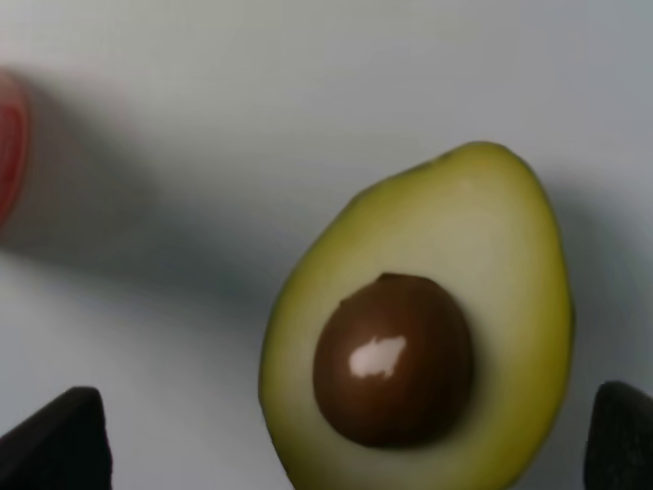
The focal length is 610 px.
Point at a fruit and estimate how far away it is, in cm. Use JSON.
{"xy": [415, 359], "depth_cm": 12.9}
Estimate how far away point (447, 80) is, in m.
0.162
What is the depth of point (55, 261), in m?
0.190
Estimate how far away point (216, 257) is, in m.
0.182
